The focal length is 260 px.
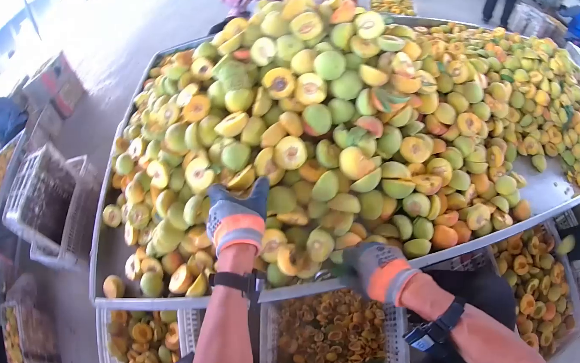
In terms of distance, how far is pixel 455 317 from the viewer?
279 mm

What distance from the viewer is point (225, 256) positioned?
374 mm

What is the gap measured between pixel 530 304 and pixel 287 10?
996mm

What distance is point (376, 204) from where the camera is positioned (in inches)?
19.64

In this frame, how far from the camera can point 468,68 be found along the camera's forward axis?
1.790ft

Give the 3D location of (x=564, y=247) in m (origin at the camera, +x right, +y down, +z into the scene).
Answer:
(0.901, 0.222, 0.493)

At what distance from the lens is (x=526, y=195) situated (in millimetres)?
534

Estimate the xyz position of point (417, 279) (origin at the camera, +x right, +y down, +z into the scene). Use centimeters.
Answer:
(18.6, 14.7, 34.0)

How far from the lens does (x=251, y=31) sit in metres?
0.538

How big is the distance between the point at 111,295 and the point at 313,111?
0.634 metres

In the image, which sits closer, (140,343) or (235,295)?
(235,295)

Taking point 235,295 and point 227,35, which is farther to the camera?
point 227,35

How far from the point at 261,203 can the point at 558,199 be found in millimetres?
878

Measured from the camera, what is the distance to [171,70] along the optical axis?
1.942ft

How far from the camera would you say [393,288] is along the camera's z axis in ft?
1.141

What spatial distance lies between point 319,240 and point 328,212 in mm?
63

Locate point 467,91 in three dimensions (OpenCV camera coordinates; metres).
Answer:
(0.468, -0.253, 0.566)

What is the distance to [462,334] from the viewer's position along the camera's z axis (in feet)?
0.870

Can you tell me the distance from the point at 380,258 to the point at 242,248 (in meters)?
0.216

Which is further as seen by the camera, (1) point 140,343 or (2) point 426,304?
(1) point 140,343

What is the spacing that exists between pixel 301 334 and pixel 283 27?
796 mm
